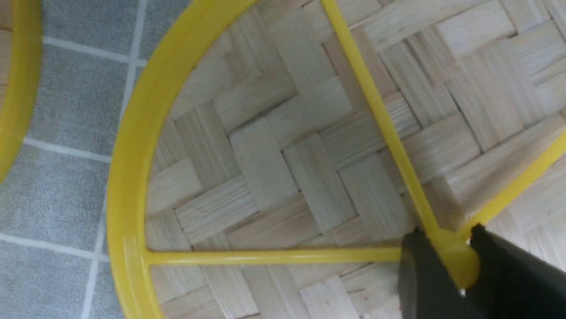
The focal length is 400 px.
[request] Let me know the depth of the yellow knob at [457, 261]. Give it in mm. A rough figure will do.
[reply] Its depth is about 107 mm.
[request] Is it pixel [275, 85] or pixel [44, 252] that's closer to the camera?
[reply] It looks like pixel [275, 85] is nearer.
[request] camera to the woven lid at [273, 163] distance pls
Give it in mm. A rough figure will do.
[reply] I'd say 139 mm.
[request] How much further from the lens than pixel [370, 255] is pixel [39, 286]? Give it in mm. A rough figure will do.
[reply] The gap is 38 mm.
